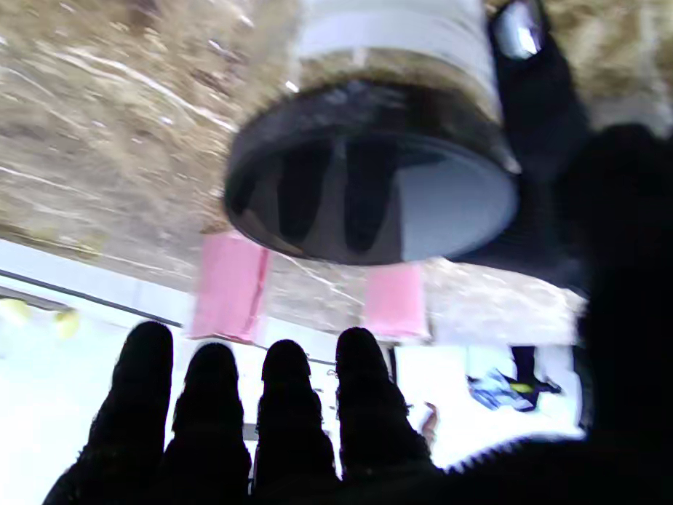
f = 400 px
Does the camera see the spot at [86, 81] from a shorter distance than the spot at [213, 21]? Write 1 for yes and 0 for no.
0
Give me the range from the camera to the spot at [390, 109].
9.1 centimeters
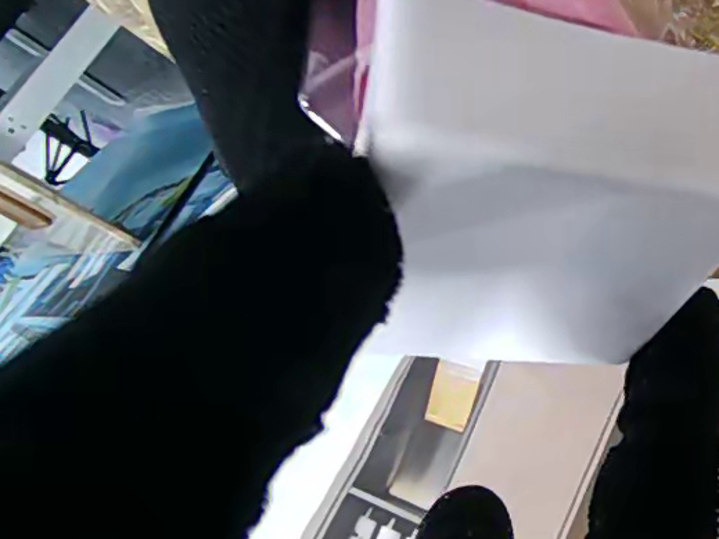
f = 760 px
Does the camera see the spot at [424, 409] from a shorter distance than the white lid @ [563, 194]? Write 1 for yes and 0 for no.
0
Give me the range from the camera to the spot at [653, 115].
9.6 centimeters
